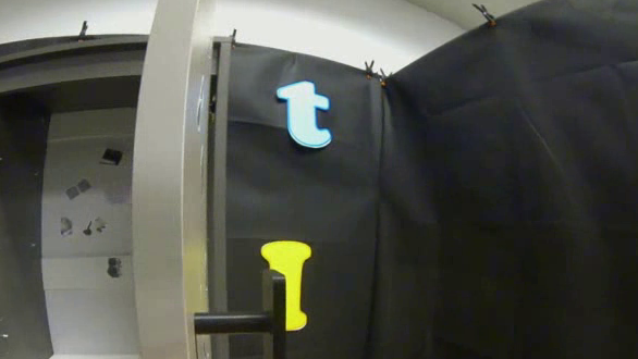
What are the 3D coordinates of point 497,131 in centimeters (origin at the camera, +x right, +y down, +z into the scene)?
(46.2, -17.6, 86.0)

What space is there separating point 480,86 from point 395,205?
0.562 m

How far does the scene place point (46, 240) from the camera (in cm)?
58.0

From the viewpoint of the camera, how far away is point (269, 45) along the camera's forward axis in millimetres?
1336

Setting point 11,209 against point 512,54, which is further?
point 512,54

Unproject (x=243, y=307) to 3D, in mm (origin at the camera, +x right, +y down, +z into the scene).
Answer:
(-227, 435, 988)

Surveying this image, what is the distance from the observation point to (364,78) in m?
1.380

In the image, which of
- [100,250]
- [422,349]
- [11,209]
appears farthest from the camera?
[422,349]

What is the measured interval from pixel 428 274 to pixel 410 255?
10.7 cm

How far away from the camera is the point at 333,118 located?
50.20 inches

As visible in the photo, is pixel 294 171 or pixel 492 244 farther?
pixel 294 171

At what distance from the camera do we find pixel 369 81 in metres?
1.389

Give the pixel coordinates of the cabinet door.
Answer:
(175,199)

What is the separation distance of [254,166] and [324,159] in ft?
0.805

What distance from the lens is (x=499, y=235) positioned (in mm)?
814

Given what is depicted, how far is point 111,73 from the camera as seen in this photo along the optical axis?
17.96 inches

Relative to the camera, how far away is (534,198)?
73.2 cm

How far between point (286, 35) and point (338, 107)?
0.447 m
